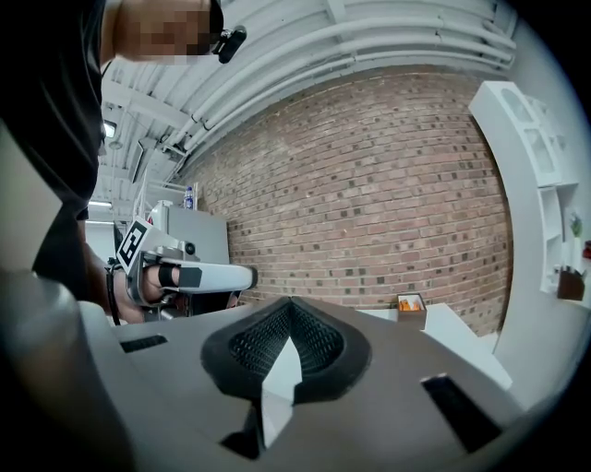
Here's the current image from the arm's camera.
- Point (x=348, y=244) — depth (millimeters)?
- Estimated at 801mm.
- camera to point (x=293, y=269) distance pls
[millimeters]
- Looks like 957mm.
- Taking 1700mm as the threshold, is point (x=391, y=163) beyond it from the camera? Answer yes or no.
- no
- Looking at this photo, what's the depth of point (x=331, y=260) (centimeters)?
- It's 84.5cm away.
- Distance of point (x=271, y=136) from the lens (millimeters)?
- 1080mm.
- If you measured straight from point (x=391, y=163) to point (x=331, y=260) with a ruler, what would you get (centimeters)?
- That's roughly 70.9cm.
